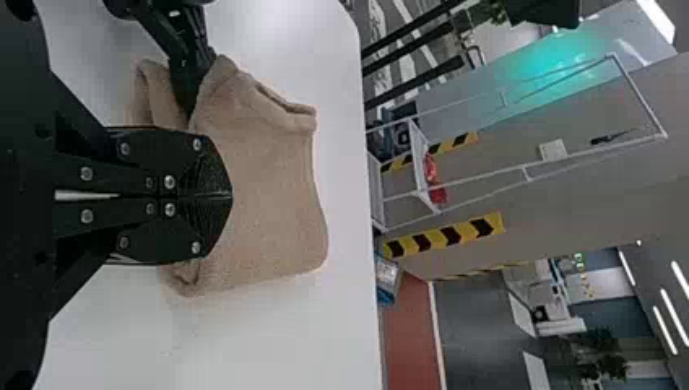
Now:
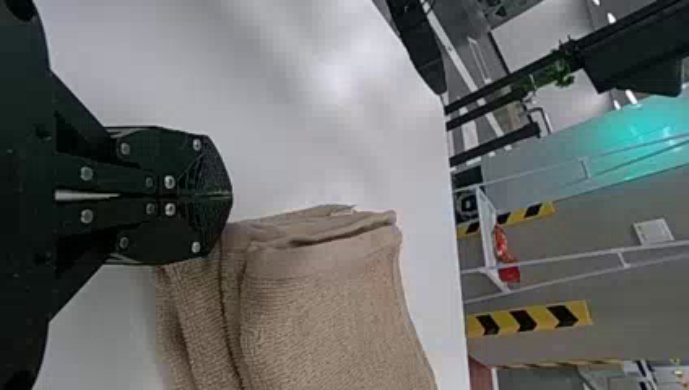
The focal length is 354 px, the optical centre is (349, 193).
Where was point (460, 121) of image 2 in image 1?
[398, 54]
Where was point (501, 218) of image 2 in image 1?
[432, 148]
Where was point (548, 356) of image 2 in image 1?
[472, 265]
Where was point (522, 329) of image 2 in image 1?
[450, 242]
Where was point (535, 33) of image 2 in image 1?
out of view
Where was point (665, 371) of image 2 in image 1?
[574, 277]
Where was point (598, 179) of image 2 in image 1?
[514, 107]
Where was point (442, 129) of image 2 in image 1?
[357, 52]
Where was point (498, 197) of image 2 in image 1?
[429, 128]
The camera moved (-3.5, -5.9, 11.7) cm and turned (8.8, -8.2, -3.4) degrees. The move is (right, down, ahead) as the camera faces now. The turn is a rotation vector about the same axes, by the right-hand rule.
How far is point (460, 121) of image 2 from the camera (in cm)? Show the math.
Match in image 1: (398, 54)
Lens distortion: small
Corrected for the turn = (398, 54) rotated by (-8.8, 8.2, 3.4) degrees = (454, 115)
Disparity in x = 454 - 460 = -6 px, too small to triangulate
Depth by eye ≈ 225.7 cm
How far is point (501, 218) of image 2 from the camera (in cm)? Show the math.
Match in image 1: (432, 148)
Lens distortion: small
Corrected for the turn = (432, 148) rotated by (-8.8, 8.2, 3.4) degrees = (488, 209)
Disparity in x = 488 - 501 = -13 px
Pixels from centre = 488 - 349 = 139 px
Depth = (focal length · move right - pixels from centre · move ahead) / disparity = (354 · (-3.5) - 139 · 11.7) / (-13) = (-1239 - 1626.3) / (-13) = -2865.3 / (-13) = 220.4 cm
